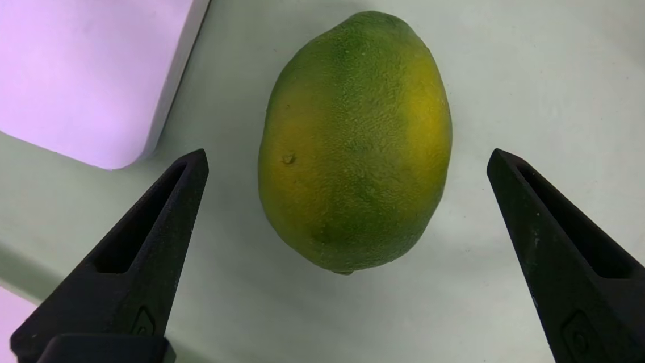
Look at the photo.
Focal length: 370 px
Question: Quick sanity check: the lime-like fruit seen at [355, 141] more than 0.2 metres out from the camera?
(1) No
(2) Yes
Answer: 1

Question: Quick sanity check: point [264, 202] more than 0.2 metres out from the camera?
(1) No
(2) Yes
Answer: 1

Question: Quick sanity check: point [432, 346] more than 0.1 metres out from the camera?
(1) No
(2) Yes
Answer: 2

